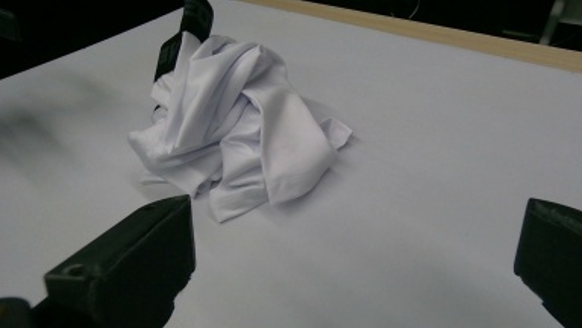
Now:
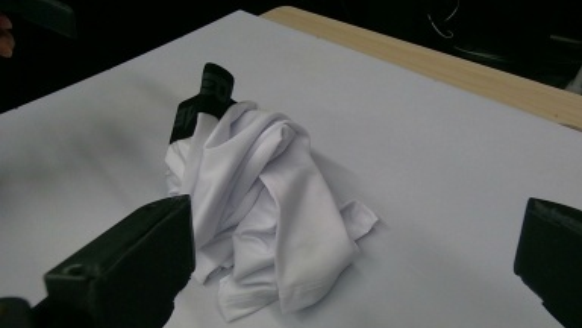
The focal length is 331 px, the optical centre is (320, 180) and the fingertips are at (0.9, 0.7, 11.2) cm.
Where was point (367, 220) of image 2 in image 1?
[343, 134]
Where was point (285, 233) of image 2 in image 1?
[268, 135]
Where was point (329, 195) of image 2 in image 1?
[307, 109]
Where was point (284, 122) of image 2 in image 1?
[261, 47]
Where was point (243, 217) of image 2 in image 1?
[229, 131]
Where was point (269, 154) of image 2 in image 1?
[249, 69]
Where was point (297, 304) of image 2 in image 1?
[284, 195]
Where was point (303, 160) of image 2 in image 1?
[281, 81]
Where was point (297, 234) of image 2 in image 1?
[280, 138]
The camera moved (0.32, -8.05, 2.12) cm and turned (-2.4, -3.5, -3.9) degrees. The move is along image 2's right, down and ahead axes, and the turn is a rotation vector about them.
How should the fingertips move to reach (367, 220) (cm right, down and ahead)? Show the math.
Same point in image 1: (343, 134)
Lens distortion: small
Corrected for the turn = (343, 134) rotated by (2.4, 3.5, 3.9) degrees = (367, 122)
Parallax in y = 122 - 220 = -98 px
Pixels from centre = 122 - 180 = -58 px
Depth = (focal length * move down - pixels from centre * move ahead) / parallax = (331 * (-8.05) - (-58) * 2.12) / (-98) = (-2664.55 - (-122.96)) / (-98) = -2541.59 / (-98) = 25.9 cm
Right of the camera = (x - centre x) * depth / focal length = (367 - 320) * 25.9 / 331 = 3.7 cm
Down from the camera = (y - centre y) * depth / focal length = (220 - 180) * 25.9 / 331 = 3.1 cm
Offset = (right, down, depth) - fingertips = (3.7, 3.1, 25.9) - (0.9, 0.7, 11.2) = (2.8, 2.4, 14.7) cm
If I closed now, would that point be between the fingertips? no
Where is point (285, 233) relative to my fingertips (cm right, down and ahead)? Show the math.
Same point in image 1: (268, 135)
Lens distortion: small
Corrected for the turn = (268, 135) rotated by (2.4, 3.5, 3.9) degrees = (292, 118)
Parallax in y = 118 - 233 = -115 px
Pixels from centre = 118 - 180 = -62 px
Depth = (focal length * move down - pixels from centre * move ahead) / parallax = (331 * (-8.05) - (-62) * 2.12) / (-115) = (-2664.55 - (-131.44)) / (-115) = -2533.11 / (-115) = 22.0 cm
Right of the camera = (x - centre x) * depth / focal length = (285 - 320) * 22.0 / 331 = -2.3 cm
Down from the camera = (y - centre y) * depth / focal length = (233 - 180) * 22.0 / 331 = 3.5 cm
Offset = (right, down, depth) - fingertips = (-2.3, 3.5, 22.0) - (0.9, 0.7, 11.2) = (-3.2, 2.8, 10.8) cm
If I closed now, would that point be between the fingertips? no
